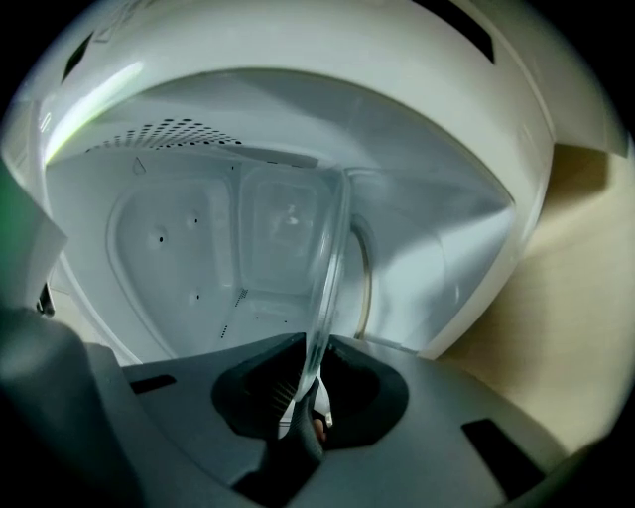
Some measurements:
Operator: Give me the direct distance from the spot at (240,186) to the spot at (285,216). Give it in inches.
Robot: 3.2 in.
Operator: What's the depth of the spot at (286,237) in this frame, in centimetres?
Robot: 24.7 cm.
